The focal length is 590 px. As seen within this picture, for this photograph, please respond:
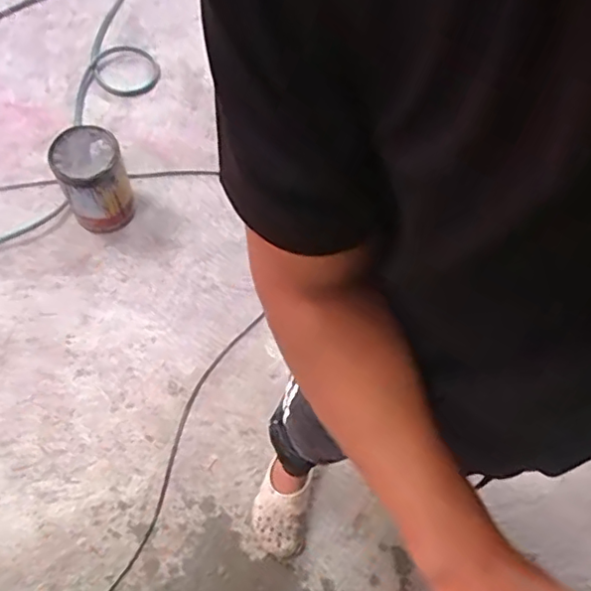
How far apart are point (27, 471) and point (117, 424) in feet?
0.71

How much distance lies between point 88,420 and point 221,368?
1.061 ft

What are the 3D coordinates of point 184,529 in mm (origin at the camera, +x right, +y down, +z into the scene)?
(-234, 492, 1175)

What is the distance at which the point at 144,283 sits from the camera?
1381 mm

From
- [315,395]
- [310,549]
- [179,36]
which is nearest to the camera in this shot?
[315,395]

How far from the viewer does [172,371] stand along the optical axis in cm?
134.1

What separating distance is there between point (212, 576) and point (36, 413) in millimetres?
530

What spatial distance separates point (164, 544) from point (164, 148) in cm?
102.1

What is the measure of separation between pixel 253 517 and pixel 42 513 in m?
0.45

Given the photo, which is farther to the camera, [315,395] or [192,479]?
[192,479]

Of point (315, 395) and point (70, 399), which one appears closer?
point (315, 395)

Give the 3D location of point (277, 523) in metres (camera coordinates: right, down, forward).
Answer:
(-0.036, 0.461, 1.143)

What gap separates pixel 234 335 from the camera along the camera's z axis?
1415mm

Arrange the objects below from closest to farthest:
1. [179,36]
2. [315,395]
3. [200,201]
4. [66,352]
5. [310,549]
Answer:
[315,395] → [310,549] → [66,352] → [200,201] → [179,36]

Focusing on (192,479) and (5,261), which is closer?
(192,479)

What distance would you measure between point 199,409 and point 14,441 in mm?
414

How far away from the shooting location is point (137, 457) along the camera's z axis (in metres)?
1.25

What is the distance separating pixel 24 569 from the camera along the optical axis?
1.11 meters

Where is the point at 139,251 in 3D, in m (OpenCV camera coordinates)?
(-0.380, -0.103, 1.429)

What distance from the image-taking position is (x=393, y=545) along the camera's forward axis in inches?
46.81

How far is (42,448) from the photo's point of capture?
1226mm

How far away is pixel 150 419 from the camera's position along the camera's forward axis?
4.237 feet

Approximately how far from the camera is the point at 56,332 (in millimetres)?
1366
